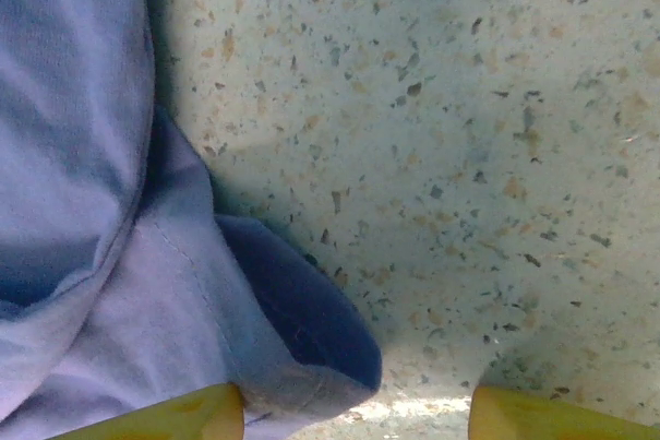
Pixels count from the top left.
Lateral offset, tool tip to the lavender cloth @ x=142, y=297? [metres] left 0.056 metres
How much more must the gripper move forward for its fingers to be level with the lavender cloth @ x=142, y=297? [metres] ~0.025 metres
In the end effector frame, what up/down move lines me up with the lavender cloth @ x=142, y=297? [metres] up 0.012 metres
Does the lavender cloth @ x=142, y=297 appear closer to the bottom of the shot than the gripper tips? no
